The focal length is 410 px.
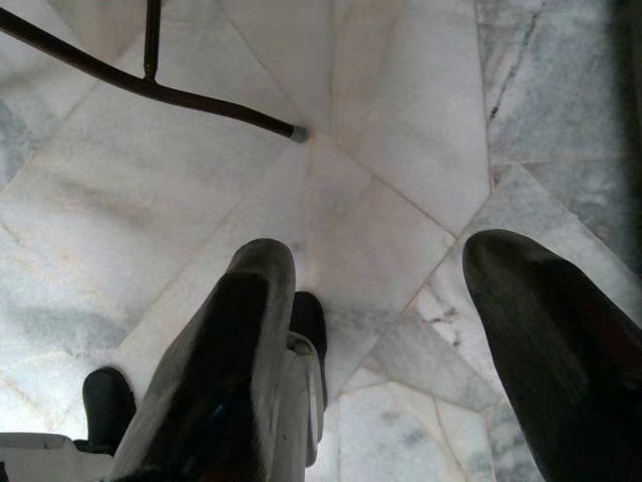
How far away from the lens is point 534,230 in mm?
651

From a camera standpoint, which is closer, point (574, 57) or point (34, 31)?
point (34, 31)

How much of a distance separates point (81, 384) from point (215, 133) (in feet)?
1.493

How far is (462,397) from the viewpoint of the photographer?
0.628m

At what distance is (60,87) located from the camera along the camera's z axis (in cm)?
67.6

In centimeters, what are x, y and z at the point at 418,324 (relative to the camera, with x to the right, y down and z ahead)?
(15.2, 13.7, 63.6)

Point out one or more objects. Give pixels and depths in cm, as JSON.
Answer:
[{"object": "marble floor tiles", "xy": [401, 151], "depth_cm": 65.8}, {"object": "dark table leg", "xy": [150, 87], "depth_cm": 52.1}]

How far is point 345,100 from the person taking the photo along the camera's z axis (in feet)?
2.183

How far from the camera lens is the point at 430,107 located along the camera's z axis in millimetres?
665

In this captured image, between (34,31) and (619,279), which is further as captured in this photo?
(619,279)

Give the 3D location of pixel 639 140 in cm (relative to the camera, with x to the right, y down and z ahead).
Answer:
(52.3, -16.2, 66.4)

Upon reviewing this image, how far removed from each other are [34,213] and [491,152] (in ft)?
2.486

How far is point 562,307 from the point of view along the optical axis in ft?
0.215

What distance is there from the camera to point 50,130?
2.202 ft

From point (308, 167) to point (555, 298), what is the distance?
1.985 ft

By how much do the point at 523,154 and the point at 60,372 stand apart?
0.826 meters

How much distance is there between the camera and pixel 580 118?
66.7 centimetres
